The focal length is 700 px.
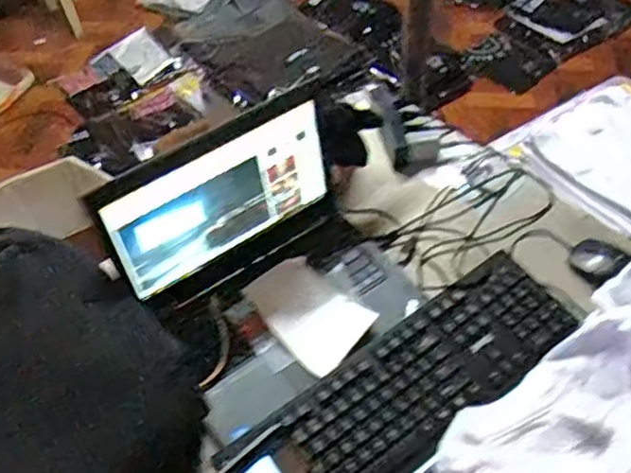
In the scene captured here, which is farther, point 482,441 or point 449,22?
point 449,22

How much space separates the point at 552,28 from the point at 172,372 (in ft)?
5.815

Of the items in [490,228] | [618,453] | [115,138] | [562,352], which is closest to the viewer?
[618,453]

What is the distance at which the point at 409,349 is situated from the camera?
0.781 metres

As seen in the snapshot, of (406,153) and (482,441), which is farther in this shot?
(406,153)

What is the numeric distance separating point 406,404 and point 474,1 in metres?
1.779

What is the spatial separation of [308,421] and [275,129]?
0.335 metres

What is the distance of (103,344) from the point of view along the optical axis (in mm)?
702

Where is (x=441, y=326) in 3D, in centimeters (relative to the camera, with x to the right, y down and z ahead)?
(14.3, 10.3, 79.3)

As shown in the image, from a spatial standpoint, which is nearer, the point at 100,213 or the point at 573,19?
the point at 100,213

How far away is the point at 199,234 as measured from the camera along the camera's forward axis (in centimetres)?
82.4

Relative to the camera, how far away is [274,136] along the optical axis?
82.2 centimetres

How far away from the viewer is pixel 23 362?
2.205ft

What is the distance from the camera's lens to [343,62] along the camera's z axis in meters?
1.129

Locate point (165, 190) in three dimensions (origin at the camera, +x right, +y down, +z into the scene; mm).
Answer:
(-168, -51, 775)

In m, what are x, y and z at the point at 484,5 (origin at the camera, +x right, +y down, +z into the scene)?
(0.537, -0.733, 2.209)

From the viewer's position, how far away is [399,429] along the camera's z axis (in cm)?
74.2

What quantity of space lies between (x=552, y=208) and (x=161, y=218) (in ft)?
1.608

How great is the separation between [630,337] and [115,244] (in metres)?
0.521

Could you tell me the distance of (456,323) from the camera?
2.614 feet

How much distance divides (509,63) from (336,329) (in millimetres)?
1559

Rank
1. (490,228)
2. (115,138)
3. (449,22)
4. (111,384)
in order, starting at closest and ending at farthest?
(111,384), (490,228), (115,138), (449,22)

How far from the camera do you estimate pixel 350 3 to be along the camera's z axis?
2.155 m
